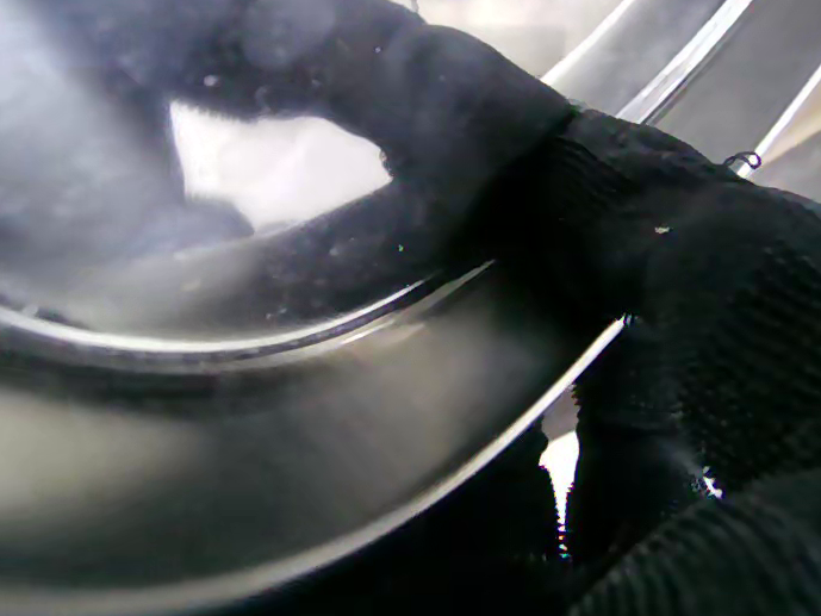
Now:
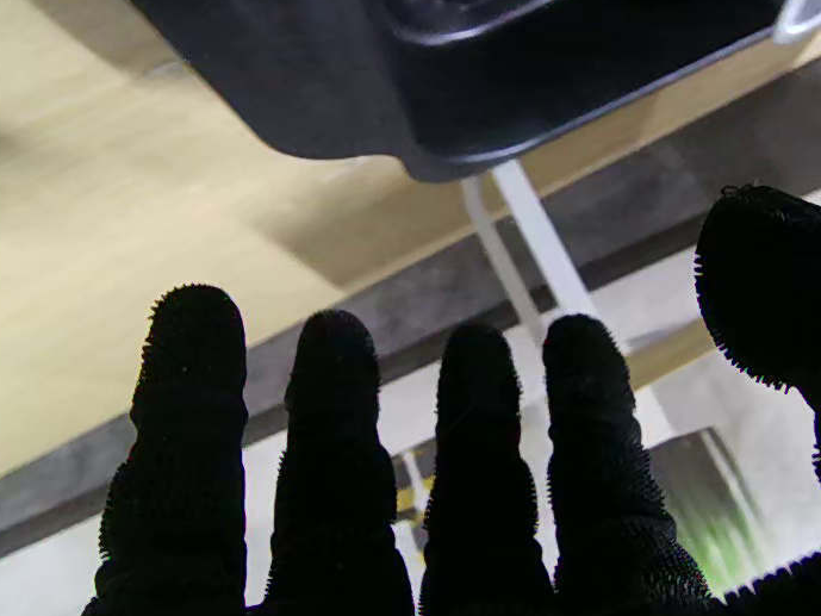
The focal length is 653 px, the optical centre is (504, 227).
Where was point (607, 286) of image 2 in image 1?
out of view
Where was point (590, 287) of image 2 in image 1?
out of view
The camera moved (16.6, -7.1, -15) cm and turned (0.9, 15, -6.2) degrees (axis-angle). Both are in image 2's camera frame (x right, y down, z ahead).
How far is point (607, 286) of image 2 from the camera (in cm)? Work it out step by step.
In image 1: out of view, so can't triangulate
Estimated depth ≈ 54.0 cm
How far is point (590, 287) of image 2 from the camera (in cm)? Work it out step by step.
In image 1: out of view, so can't triangulate
Estimated depth ≈ 54.4 cm
